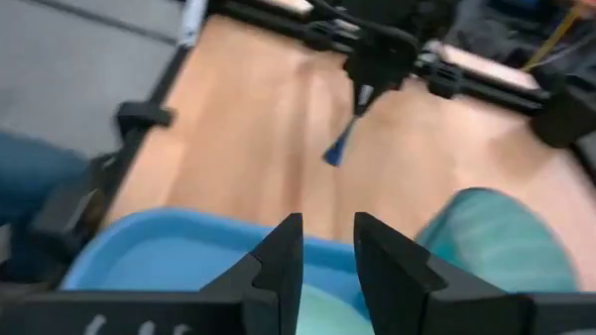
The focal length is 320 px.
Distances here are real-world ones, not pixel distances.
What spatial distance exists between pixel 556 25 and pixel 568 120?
276.8cm

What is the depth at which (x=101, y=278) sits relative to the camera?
0.867 ft

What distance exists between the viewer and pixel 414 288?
0.203ft

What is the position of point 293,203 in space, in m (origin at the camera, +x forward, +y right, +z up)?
(0.379, -0.006, -0.043)

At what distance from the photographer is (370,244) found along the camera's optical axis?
0.09 m

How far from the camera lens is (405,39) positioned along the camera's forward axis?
12.29 inches

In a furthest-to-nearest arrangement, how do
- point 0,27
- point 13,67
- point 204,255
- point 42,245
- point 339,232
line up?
point 0,27 → point 13,67 → point 339,232 → point 204,255 → point 42,245

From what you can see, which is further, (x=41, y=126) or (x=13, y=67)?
(x=13, y=67)

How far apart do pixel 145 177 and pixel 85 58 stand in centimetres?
141.2

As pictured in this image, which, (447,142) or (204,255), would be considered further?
(447,142)

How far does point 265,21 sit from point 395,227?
0.44 m

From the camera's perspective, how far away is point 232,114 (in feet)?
1.45

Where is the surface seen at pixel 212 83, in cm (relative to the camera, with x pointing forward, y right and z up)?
(47.3, -12.6, 12.4)

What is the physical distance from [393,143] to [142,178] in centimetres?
36.4

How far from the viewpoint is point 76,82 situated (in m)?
1.31

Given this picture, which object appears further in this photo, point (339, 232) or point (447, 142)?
point (447, 142)

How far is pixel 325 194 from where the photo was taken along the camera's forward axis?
1.319 feet

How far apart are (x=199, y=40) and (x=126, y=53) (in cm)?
121.6

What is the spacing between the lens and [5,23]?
1.41 metres

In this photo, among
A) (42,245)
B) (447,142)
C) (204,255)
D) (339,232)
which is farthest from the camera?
(447,142)

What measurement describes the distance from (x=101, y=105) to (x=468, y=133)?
1.32 meters

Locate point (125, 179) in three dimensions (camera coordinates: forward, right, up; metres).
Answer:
(0.336, -0.183, -0.013)

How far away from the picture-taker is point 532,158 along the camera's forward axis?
604 millimetres
